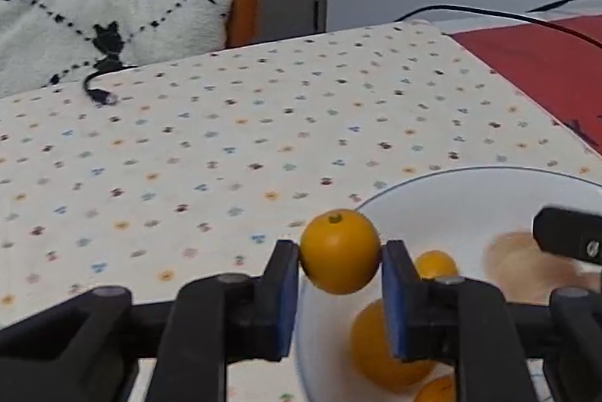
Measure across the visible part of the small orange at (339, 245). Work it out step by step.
True size ≈ 2.4 cm
Edge pixels: (339, 209), (339, 294)
Apparent size = 294 − 209 = 85 px
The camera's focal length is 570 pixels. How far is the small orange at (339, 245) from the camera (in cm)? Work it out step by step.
Distance from the camera = focal length × true size ÷ apparent size = 570 × 2.4 ÷ 85 = 16.1 cm
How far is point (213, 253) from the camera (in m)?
0.29
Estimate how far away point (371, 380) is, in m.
0.21
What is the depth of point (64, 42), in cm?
71.3
